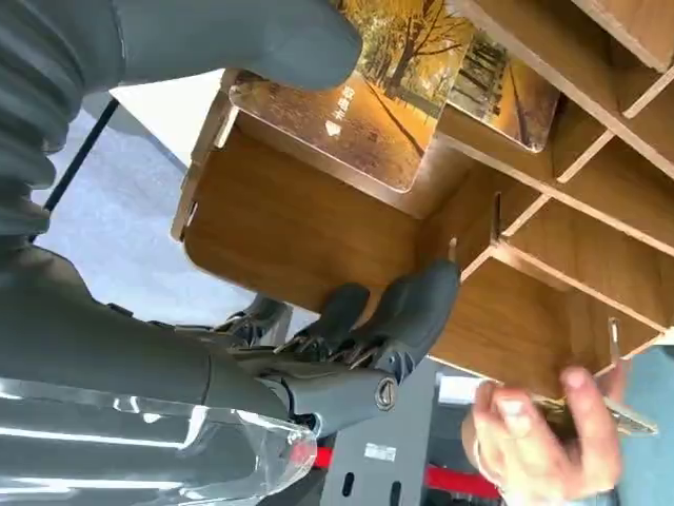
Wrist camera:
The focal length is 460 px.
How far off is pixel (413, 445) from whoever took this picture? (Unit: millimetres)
922 millimetres.
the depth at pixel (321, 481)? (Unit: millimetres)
1027 millimetres.
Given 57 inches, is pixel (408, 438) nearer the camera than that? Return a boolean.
True
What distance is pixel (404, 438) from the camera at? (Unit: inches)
36.7 inches.
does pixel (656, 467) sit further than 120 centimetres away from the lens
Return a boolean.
False
